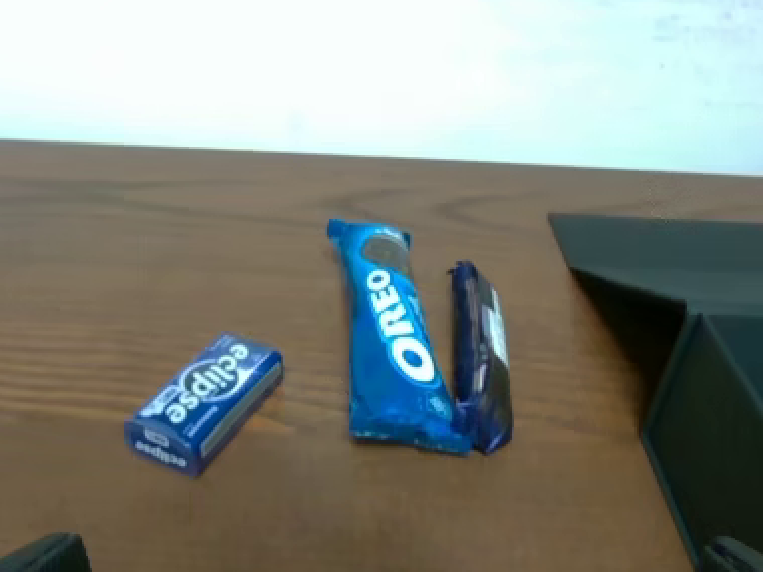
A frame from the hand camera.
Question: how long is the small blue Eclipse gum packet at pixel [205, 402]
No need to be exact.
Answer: 79 millimetres

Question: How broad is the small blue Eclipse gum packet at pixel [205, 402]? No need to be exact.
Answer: 40 millimetres

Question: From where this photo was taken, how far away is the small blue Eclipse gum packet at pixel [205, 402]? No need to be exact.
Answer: 307 millimetres

